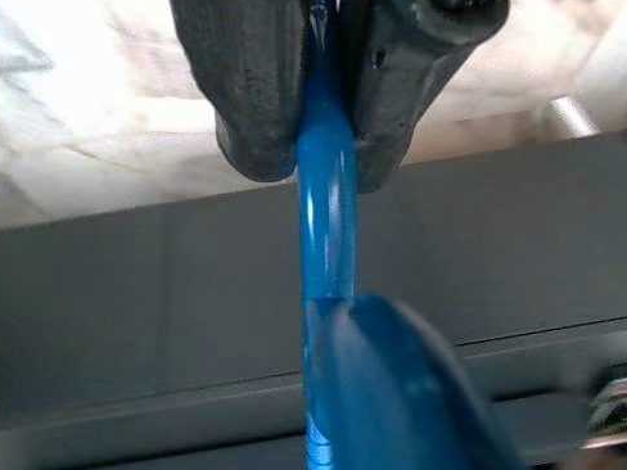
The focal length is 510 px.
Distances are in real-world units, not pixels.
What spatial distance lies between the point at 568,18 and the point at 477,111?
0.735 feet

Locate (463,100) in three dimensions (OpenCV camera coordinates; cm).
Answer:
(29.7, -26.7, 101.5)

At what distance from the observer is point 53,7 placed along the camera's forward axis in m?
0.763

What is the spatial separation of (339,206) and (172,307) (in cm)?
63.2

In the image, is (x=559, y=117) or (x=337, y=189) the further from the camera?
(x=559, y=117)

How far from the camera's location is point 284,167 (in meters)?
0.088

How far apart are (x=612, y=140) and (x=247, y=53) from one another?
92.7 centimetres

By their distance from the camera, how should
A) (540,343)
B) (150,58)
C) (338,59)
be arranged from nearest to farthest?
(338,59)
(540,343)
(150,58)

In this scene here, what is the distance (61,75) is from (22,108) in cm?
10.2

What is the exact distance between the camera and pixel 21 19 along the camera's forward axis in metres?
0.770

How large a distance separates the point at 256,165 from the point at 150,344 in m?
0.600

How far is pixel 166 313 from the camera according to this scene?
2.186 feet

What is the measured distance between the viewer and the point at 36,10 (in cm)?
76.4

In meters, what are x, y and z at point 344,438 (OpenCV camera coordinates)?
(0.003, 0.022, 0.055)

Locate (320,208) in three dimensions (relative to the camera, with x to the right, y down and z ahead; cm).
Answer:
(0.1, -0.4, 7.9)

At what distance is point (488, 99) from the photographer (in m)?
1.025

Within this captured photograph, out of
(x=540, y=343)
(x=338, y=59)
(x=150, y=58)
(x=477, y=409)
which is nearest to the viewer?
(x=477, y=409)

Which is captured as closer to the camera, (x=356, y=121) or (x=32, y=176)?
(x=356, y=121)

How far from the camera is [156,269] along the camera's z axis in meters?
0.727

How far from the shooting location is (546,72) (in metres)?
1.002

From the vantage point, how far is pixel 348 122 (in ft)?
0.256

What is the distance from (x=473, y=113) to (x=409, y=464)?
42.38 inches

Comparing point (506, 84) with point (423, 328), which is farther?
point (506, 84)
